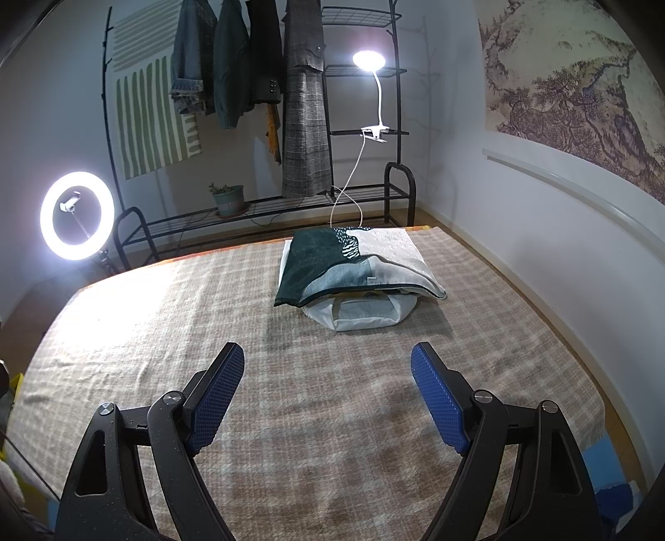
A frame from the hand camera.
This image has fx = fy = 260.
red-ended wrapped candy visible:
Nope
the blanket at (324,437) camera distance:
9.3 in
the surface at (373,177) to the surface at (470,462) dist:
65.6 in
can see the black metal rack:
Yep
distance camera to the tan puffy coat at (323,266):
Not in view
